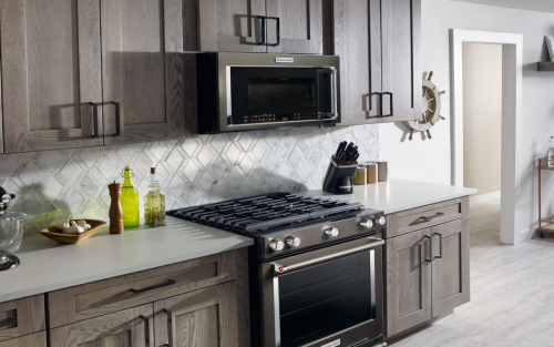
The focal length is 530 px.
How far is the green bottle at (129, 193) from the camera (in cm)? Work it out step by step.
Edges: (128, 166), (130, 228)
Physical size ≈ 28.7 cm
Size in pixels = sqrt((130 - 128)^2 + (228 - 166)^2) = 62 px
Depth = focal length * physical size / size in pixels = 530 * 28.7 / 62 = 245.3 cm
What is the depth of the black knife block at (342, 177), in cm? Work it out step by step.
Edges: (333, 156), (324, 191)
Physical size ≈ 21.4 cm
Size in pixels = sqrt((333 - 324)^2 + (191 - 156)^2) = 36 px
Depth = focal length * physical size / size in pixels = 530 * 21.4 / 36 = 315.1 cm
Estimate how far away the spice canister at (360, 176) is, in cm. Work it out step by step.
Edges: (360, 166), (360, 185)
Physical size ≈ 12.4 cm
Size in pixels = 185 - 166 = 19 px
Depth = focal length * physical size / size in pixels = 530 * 12.4 / 19 = 345.9 cm
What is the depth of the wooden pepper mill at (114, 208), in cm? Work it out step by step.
Edges: (114, 181), (116, 233)
Physical size ≈ 23.1 cm
Size in pixels = sqrt((116 - 114)^2 + (233 - 181)^2) = 52 px
Depth = focal length * physical size / size in pixels = 530 * 23.1 / 52 = 235.4 cm
